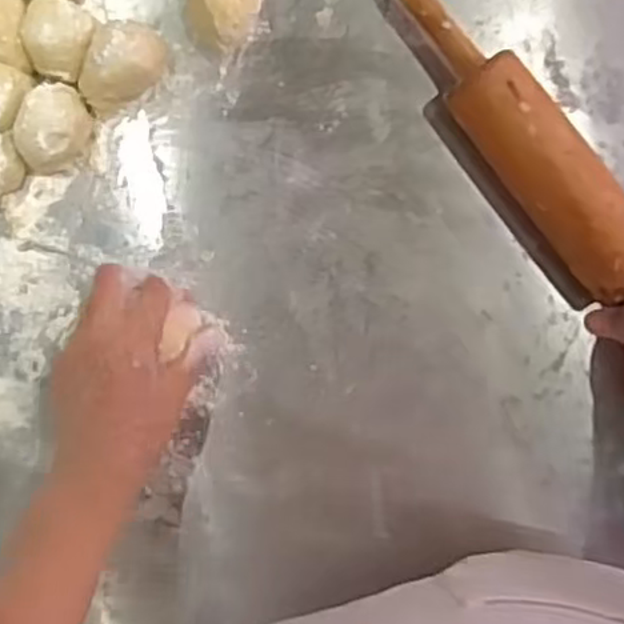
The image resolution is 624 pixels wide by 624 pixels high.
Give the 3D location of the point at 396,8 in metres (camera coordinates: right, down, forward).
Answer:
(0.058, -0.213, 0.562)

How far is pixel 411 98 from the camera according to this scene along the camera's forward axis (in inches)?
22.41

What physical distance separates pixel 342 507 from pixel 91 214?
0.269 metres

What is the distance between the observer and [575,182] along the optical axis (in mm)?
521

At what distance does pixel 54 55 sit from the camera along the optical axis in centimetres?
51.7

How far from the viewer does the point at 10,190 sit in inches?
21.32

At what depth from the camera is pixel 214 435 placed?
1.902 ft

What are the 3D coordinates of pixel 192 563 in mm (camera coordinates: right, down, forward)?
(-85, 170, 579)

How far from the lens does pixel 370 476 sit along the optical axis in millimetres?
588

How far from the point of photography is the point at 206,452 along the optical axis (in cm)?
58.1

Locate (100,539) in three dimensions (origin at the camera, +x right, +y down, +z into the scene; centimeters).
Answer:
(-12.1, 12.7, 46.6)

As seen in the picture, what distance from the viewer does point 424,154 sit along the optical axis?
1.877 feet

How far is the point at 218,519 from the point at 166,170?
0.809 ft

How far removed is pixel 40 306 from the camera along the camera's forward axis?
57.3cm

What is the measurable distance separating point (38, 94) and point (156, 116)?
0.287ft

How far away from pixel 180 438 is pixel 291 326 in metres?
0.110

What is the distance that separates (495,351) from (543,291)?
0.052 meters

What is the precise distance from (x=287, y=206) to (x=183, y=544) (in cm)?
24.5
